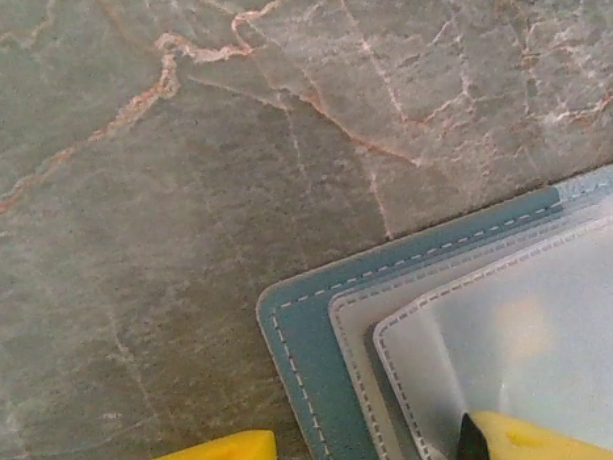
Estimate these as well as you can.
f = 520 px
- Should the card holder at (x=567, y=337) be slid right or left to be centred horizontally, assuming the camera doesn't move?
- Left
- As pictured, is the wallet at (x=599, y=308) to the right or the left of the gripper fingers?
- Right
